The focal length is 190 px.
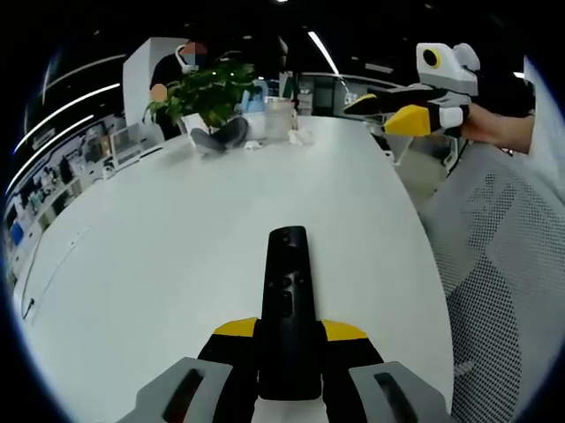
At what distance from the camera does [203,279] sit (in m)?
0.155

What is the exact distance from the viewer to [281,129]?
1.625 feet

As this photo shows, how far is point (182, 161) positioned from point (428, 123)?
548 mm

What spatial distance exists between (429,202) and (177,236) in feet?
1.176

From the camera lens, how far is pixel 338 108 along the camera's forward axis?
4.602 m

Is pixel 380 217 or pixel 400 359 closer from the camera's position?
pixel 400 359

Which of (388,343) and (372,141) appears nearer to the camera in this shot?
(388,343)

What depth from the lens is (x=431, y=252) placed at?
17.6 cm

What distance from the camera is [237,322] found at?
9.1cm

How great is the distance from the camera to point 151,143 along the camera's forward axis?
1.630 m

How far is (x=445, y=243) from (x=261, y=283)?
0.223 m

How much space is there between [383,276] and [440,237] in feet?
0.377

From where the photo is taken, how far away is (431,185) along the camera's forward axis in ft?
6.591

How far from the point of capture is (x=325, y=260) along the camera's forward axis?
0.575ft

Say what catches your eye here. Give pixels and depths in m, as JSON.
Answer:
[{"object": "wide white table", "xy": [177, 229], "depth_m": 0.211}, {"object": "potted plant", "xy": [207, 92], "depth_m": 0.387}, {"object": "remote", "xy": [287, 308], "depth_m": 0.112}]

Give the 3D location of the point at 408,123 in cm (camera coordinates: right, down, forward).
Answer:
(9.9, -8.8, 11.8)

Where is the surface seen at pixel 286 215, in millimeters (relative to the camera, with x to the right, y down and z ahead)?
(-7, -14, 232)

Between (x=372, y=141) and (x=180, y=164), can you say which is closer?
(x=180, y=164)
